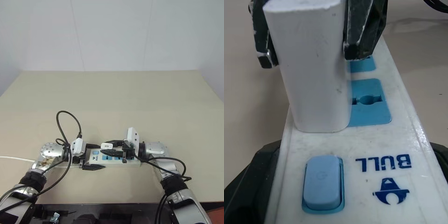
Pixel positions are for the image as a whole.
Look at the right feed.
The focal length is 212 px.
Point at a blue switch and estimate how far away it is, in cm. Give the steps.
Position in the image: (323, 182)
Endpoints: (323, 155), (323, 213)
Size in pixels = 213 - 155 = 58 px
Real size ≈ 1.9 cm
Depth = focal length × real size / size in pixels = 212 × 1.9 / 58 = 6.9 cm
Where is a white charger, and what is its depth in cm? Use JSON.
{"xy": [311, 64], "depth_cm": 6.5}
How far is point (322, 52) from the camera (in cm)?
6.2
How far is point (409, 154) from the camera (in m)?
0.073
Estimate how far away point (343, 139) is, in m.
0.080
